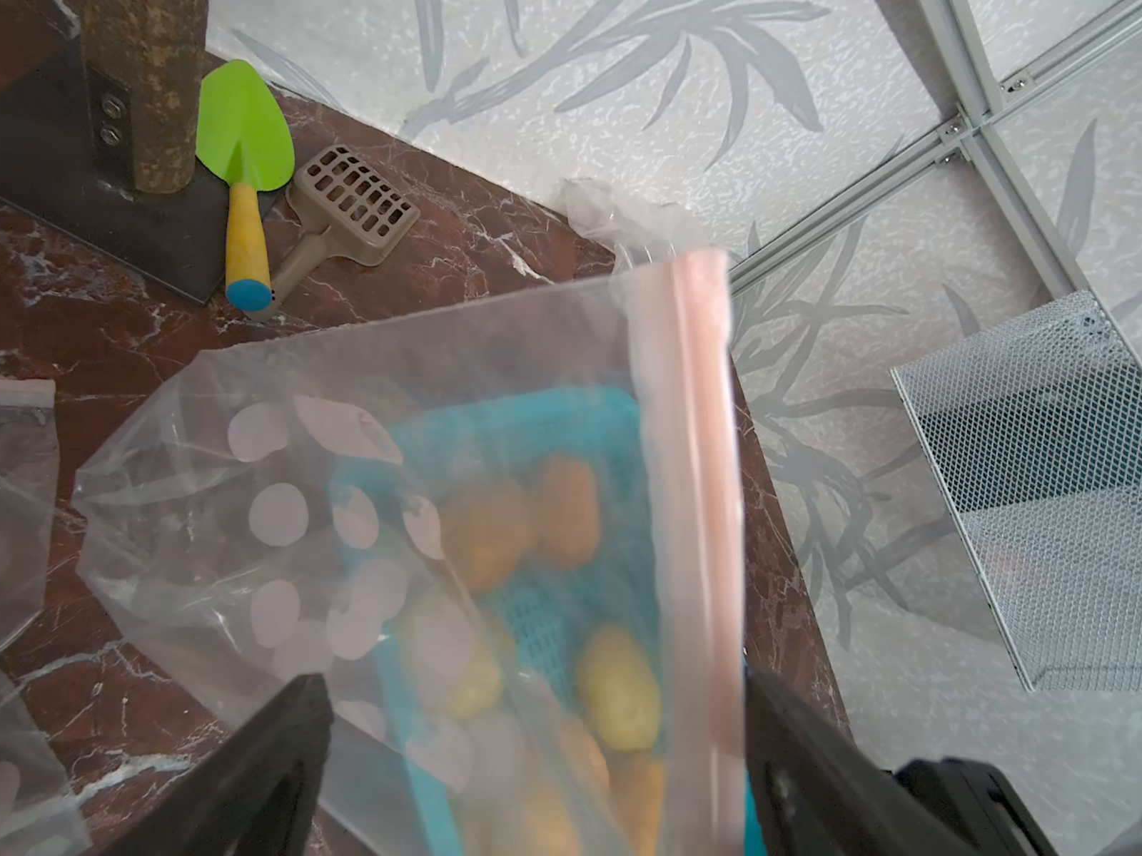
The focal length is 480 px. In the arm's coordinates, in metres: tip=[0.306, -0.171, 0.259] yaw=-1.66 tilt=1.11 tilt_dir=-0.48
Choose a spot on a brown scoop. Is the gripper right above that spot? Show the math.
Brown scoop: at (354, 212)
Going straight down, the gripper lands at: (263, 706)
Gap right in the picture ≈ -0.021 m, after correcting for the viewing angle (in raw pixels, the point is right of the landing spot)
Gap up in the picture ≈ 0.333 m
Picture right, in the arm's axes = (cos(yaw), sin(yaw)) = (cos(-1.66), sin(-1.66)) = (-0.089, -0.996)
Picture up, in the arm's axes = (-sin(yaw), cos(yaw)) = (0.996, -0.089)
Move = gap right × picture right + gap up × picture up = -0.021 × (-0.089, -0.996) + 0.333 × (0.996, -0.089) = (0.334, -0.009) m
New position = tip + move = (0.306, -0.171) + (0.334, -0.009) = (0.640, -0.180) m
Distance to move = √(0.334² + (-0.009)²) = 0.334 m
Lined up (within 0.02 m)? 0.334 ≥ 0.02, so no
